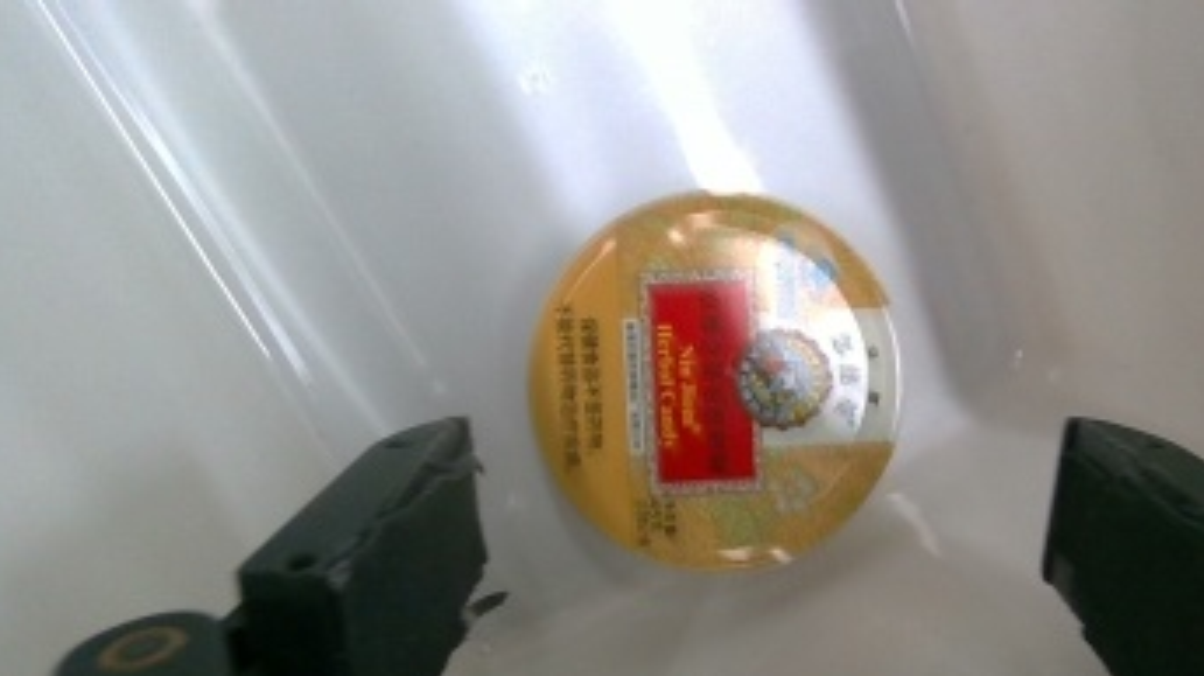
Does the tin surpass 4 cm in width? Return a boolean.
true
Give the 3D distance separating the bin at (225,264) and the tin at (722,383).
10.1 cm
